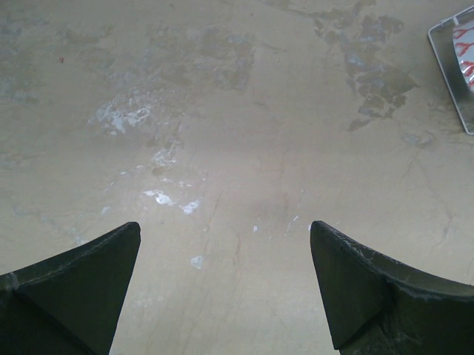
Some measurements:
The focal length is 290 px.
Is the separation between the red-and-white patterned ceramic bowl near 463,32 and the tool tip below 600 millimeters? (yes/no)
yes
